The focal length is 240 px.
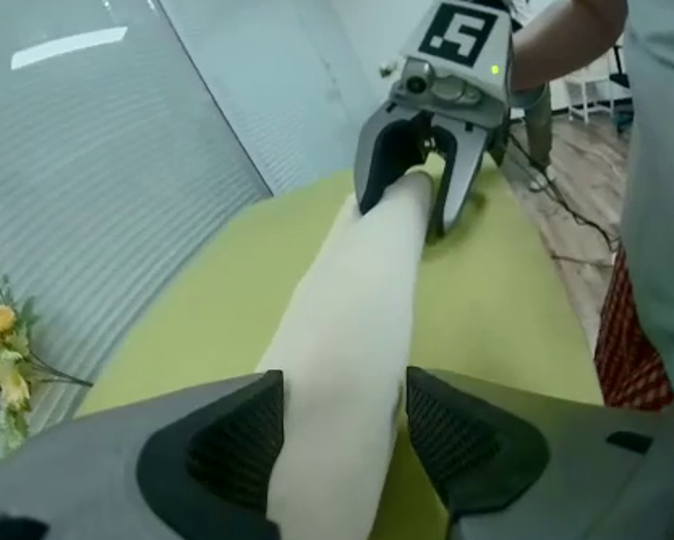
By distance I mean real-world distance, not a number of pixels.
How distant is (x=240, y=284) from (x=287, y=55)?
1212 mm

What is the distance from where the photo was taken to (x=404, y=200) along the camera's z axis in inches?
8.14

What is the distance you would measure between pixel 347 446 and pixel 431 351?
8.1 cm

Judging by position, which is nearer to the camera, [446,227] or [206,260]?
[446,227]

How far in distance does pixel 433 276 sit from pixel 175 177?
0.61 meters

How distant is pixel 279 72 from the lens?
861mm

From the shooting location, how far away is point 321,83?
46.78 inches

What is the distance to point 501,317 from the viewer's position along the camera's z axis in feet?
0.44

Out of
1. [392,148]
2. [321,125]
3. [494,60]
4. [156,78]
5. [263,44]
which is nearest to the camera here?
[494,60]

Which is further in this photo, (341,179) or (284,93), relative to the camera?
(284,93)

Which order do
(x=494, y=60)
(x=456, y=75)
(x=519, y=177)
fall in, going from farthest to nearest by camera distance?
(x=519, y=177) > (x=456, y=75) > (x=494, y=60)

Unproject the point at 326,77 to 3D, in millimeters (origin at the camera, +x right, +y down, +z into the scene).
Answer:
(-68, -1193, 1251)

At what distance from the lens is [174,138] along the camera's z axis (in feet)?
1.63

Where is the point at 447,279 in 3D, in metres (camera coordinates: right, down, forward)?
(0.084, 0.008, 0.176)

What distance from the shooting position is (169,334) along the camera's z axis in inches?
12.16

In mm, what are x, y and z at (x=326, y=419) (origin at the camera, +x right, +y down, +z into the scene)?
(-4, 61, 92)

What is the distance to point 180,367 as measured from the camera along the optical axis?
0.24m

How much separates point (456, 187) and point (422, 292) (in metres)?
0.09

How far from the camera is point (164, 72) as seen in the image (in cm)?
44.6

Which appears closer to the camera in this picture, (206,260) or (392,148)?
(392,148)

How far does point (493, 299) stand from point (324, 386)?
0.12 m

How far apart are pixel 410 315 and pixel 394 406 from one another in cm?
4.9

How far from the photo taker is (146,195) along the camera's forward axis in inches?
17.72
